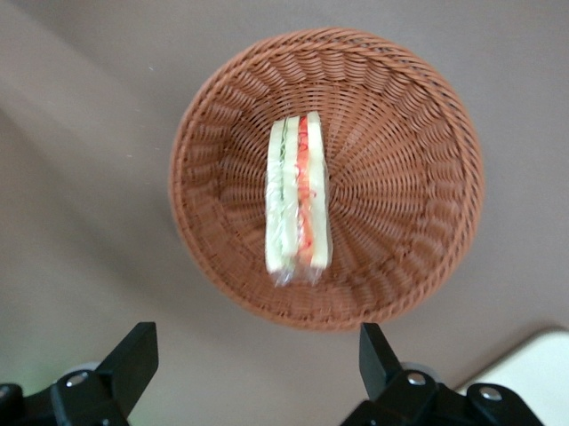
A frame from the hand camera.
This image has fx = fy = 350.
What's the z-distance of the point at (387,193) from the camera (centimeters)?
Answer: 36.1 centimeters
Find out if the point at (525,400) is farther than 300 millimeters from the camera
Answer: yes
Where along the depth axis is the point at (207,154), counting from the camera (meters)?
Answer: 0.356 meters
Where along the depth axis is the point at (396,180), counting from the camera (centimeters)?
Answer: 35.5 centimeters
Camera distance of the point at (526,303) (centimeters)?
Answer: 38.6 centimeters
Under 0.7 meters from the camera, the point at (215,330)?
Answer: yes
